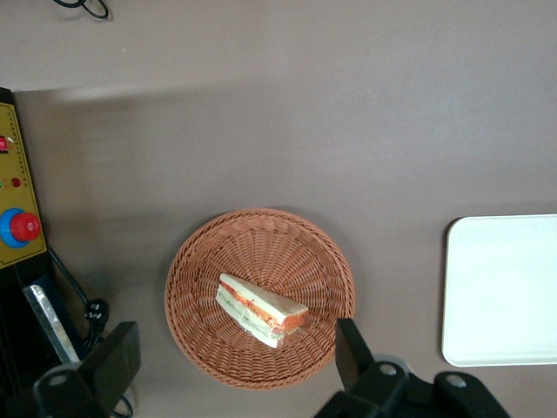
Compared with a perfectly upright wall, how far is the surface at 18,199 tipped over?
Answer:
1°
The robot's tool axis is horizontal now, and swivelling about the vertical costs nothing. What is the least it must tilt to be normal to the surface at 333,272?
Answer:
31°
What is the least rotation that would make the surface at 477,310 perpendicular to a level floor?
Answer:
90°
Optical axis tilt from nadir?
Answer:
7°
